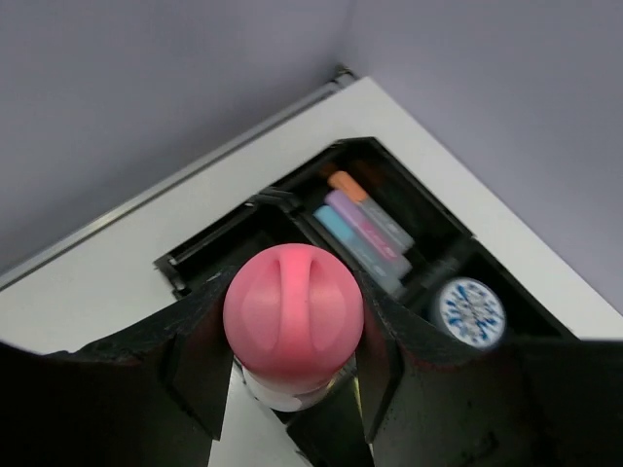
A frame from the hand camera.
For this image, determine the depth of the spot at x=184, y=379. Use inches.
The spot at x=184, y=379 sits about 3.3 in away.
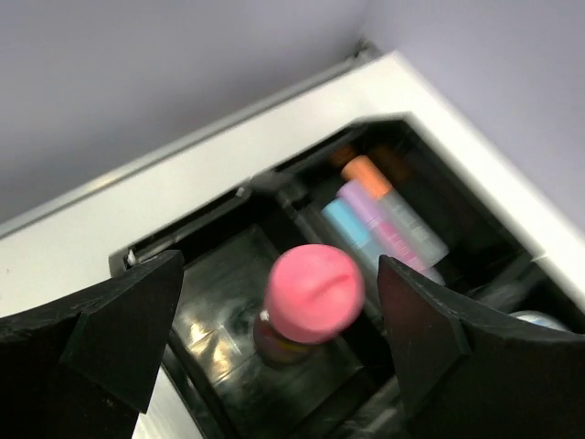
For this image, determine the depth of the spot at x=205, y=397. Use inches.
The spot at x=205, y=397 sits about 7.3 in away.
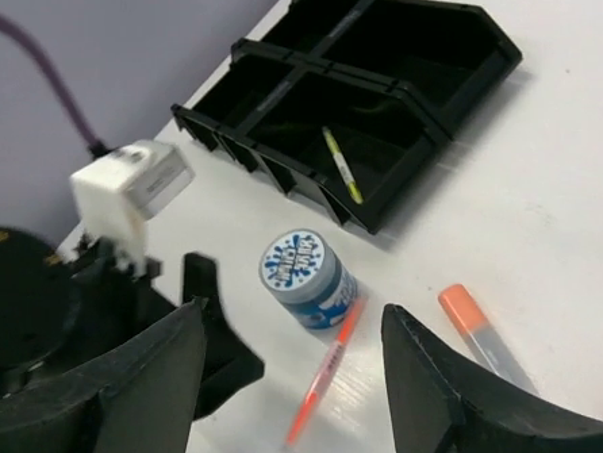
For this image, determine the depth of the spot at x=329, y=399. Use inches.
The spot at x=329, y=399 sits about 17.1 in away.
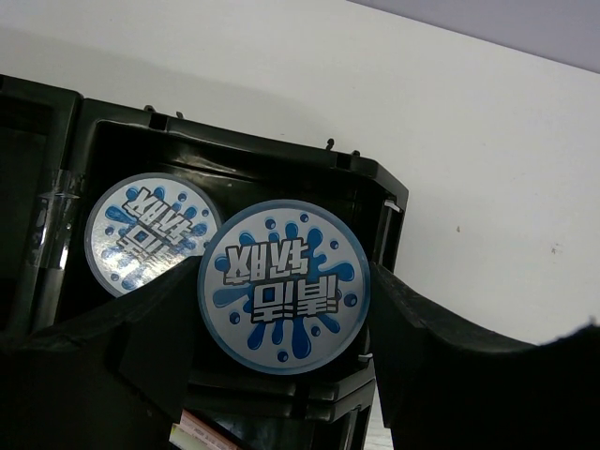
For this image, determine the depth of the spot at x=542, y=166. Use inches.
The spot at x=542, y=166 sits about 11.3 in away.
